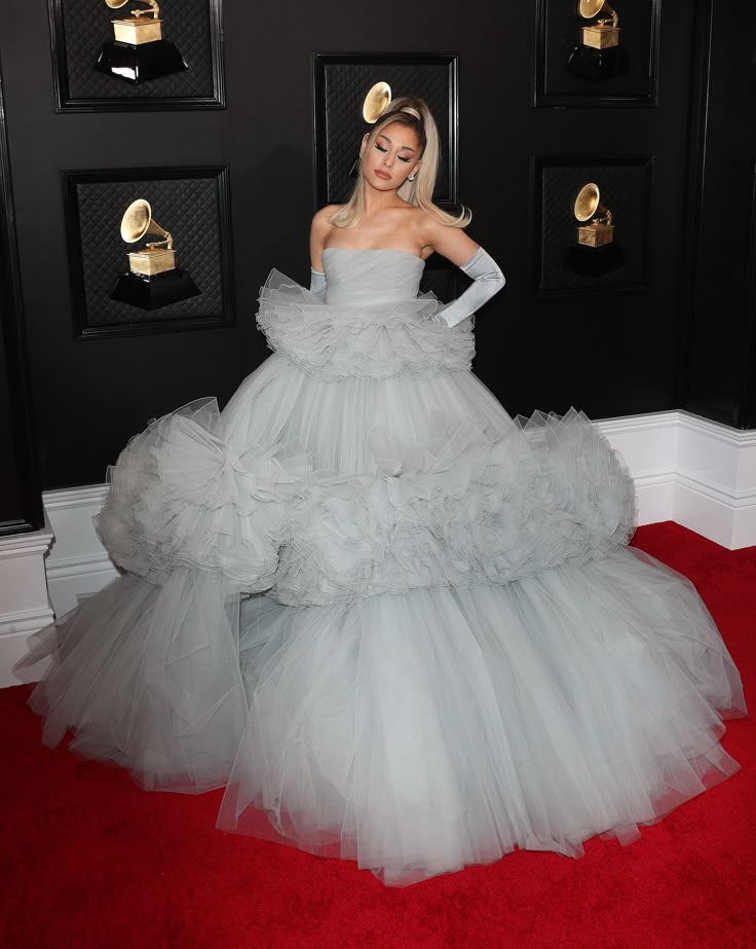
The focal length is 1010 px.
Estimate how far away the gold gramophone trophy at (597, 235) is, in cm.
412.5
